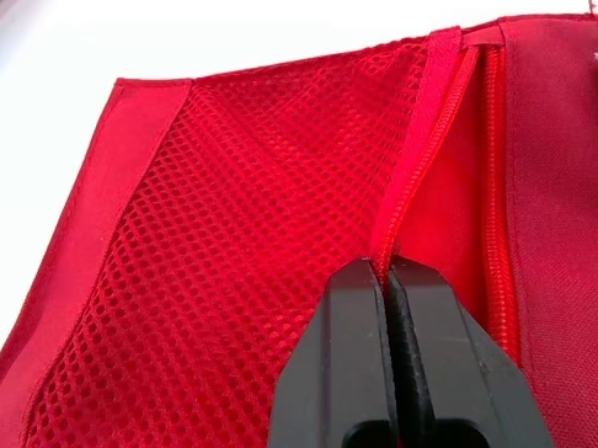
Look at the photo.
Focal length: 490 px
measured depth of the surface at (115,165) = 180 millimeters
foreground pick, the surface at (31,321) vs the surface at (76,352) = the surface at (76,352)
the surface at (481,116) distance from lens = 126 millimeters
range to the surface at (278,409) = 62 millimeters
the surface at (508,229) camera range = 111 millimeters
